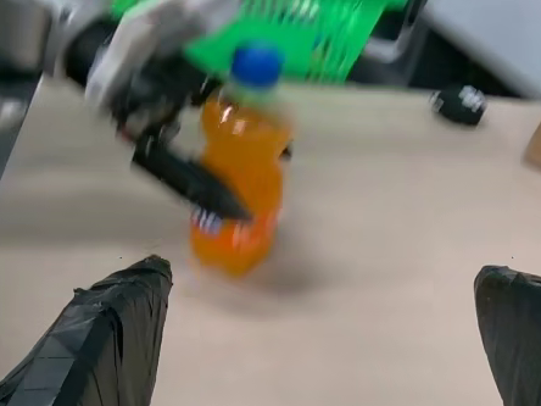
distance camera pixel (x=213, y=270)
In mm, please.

Looks like 331mm.

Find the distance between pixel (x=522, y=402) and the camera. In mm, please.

I'd say 81mm.

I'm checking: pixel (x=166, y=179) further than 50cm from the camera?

no

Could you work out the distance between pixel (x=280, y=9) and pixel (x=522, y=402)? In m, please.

0.552m or so.

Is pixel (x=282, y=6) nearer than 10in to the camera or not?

no

